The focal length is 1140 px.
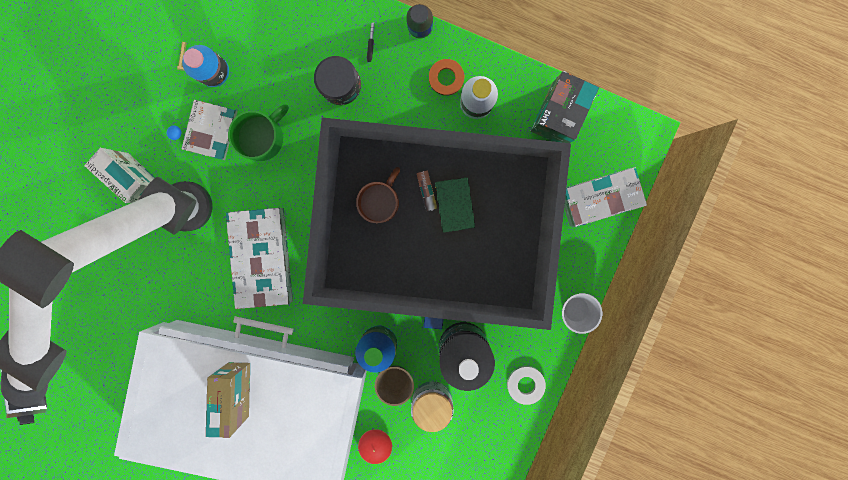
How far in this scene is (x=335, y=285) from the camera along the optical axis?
6.682ft

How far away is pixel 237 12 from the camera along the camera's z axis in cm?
203.0

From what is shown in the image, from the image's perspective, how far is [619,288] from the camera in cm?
221.6

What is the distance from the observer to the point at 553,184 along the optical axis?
74.23 inches

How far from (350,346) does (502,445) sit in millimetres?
326

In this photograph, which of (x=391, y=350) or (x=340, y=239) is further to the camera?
(x=340, y=239)

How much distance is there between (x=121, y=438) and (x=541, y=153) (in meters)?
0.847

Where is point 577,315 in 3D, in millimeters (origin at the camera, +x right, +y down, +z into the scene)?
(275, 135, 2033)

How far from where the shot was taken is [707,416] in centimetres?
278.8

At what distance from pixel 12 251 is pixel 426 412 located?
80.2 cm

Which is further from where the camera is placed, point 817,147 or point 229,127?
point 817,147

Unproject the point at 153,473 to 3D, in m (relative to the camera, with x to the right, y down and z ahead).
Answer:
(-0.488, 0.421, 2.051)

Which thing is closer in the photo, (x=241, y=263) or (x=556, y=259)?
(x=556, y=259)

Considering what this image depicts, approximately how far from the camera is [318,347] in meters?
2.043

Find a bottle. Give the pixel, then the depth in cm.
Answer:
[478, 97], 180.8 cm

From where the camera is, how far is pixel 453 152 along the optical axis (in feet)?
6.658

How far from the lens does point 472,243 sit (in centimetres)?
203.3

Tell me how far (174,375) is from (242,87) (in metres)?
0.528
